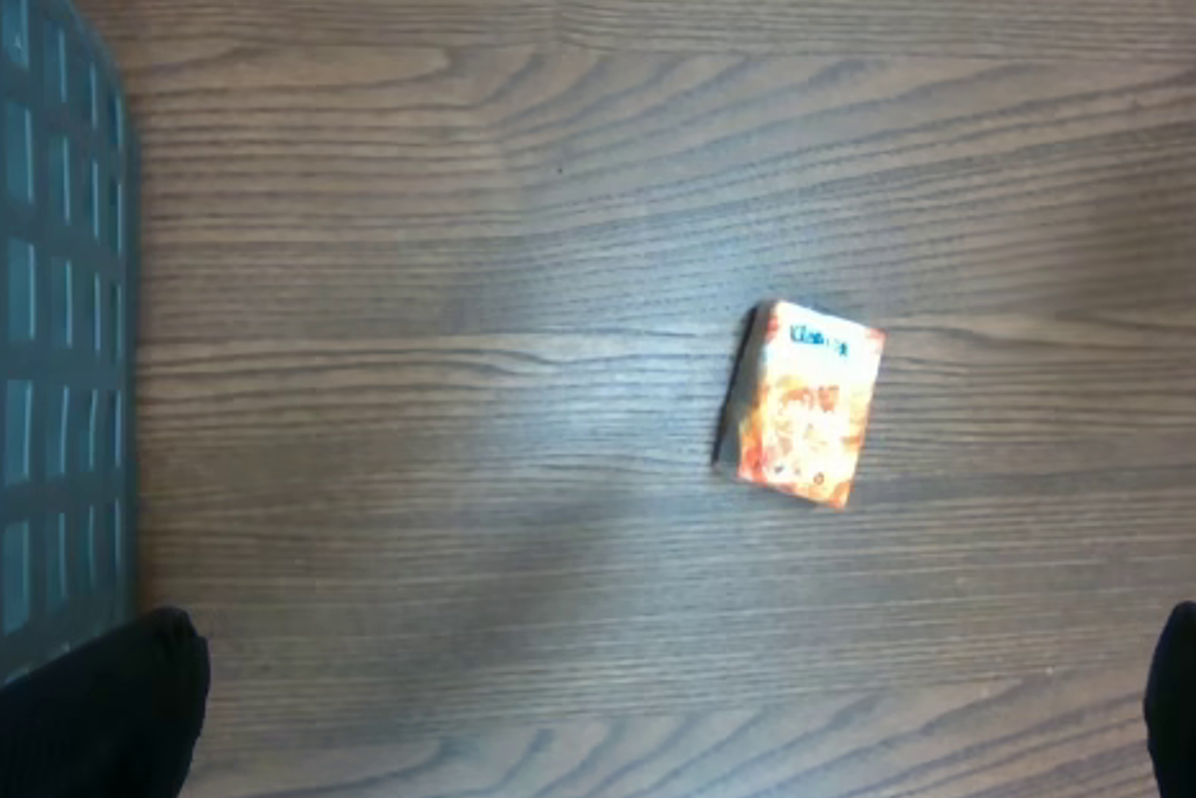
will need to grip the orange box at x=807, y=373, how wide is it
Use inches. Something like 2.2 in.
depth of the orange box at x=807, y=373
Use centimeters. About 33.6 cm.
